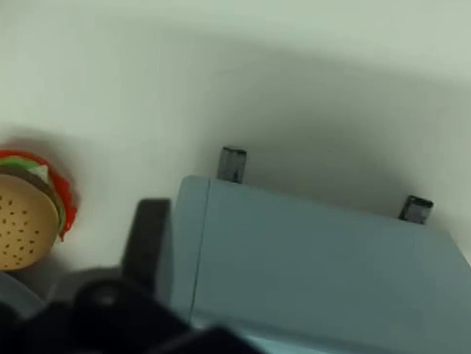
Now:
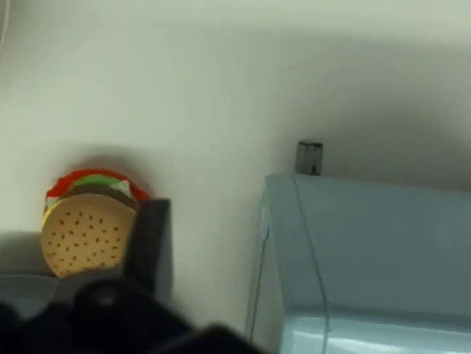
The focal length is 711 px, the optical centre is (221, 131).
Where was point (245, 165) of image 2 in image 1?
[167, 164]
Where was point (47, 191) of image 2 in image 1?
out of view
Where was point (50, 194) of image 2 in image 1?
out of view
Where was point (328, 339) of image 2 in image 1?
hidden
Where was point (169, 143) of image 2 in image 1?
[93, 133]
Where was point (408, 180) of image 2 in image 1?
[328, 197]
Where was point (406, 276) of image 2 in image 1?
[286, 291]
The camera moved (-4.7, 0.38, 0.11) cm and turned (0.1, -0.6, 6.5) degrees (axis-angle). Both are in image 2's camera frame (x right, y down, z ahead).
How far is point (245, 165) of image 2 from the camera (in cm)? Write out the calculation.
Match in image 1: (167, 164)
Lens distortion: small
Without the rotation = (167, 164) rotated by (-0.1, 0.6, -6.5) degrees = (179, 171)
Parallax in x = 179 - 245 = -66 px
Pixels from centre = 179 - 221 = -42 px
Depth = (focal length · move right - pixels from centre · move ahead) / parallax = (711 · (-4.7) - (-42) · 0.11) / (-66) = (-3341.7 - (-4.62)) / (-66) = -3337.08 / (-66) = 50.6 cm
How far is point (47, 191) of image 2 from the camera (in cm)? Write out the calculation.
Match in image 1: out of view, so can't triangulate
Depth ≈ 50.1 cm
